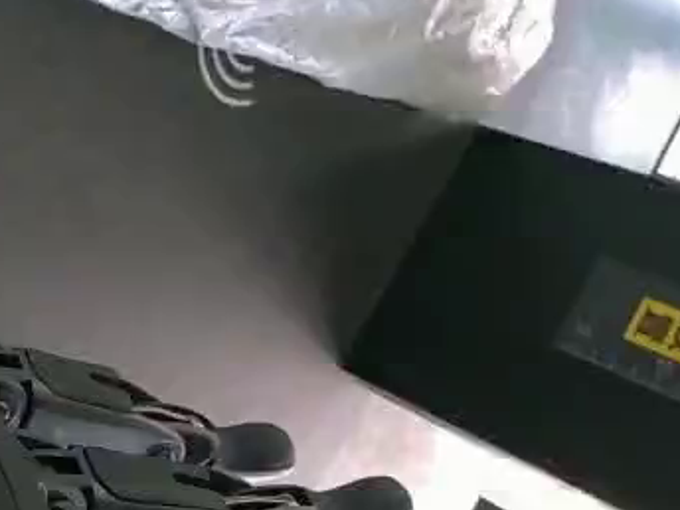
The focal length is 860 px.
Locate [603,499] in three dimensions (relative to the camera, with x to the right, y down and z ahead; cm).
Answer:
(10.4, 9.7, 32.9)

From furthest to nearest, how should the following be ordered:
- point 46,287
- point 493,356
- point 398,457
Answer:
point 398,457, point 493,356, point 46,287

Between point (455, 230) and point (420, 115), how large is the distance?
0.189ft

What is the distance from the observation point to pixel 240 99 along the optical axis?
0.967 ft

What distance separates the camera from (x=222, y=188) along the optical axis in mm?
302

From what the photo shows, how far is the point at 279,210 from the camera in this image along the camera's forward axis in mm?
331

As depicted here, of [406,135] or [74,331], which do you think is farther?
[406,135]

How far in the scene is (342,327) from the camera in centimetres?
40.1

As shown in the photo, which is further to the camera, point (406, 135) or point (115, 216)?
point (406, 135)

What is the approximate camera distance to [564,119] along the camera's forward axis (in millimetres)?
534

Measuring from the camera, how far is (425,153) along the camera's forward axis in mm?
400

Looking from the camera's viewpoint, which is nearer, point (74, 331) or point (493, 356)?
point (74, 331)

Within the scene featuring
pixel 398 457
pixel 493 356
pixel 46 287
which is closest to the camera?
pixel 46 287

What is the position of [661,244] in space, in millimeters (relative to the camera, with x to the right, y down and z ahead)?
(137, -4, 360)

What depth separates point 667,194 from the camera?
368mm

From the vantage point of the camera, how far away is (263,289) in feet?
1.12

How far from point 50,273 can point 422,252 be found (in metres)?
0.20

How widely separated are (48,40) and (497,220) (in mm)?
227

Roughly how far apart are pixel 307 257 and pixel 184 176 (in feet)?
0.28

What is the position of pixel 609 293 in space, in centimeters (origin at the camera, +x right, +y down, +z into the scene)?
(11.5, 1.7, 36.1)

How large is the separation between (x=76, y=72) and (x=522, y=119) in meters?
0.30

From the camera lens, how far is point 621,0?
1.785ft

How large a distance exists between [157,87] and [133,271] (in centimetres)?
6.0
